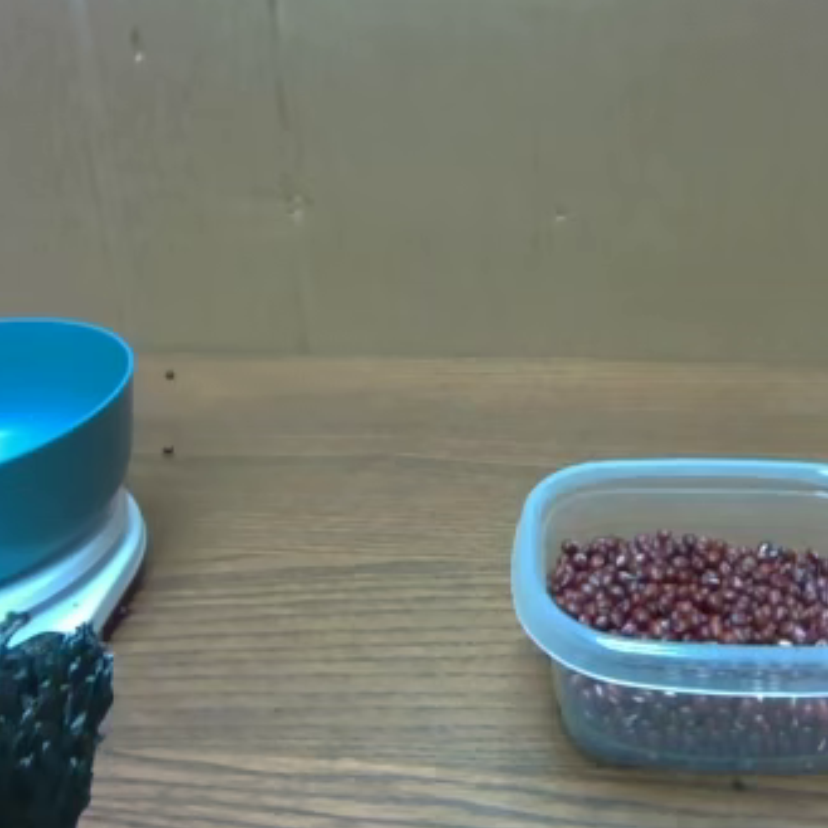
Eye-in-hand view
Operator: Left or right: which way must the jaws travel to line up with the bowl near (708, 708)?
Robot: Right
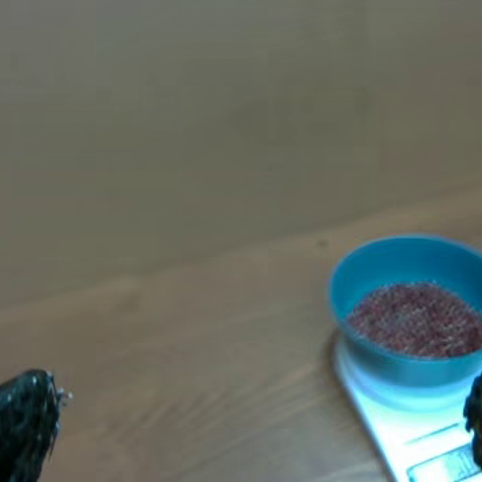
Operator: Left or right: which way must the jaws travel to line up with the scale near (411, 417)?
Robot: Right
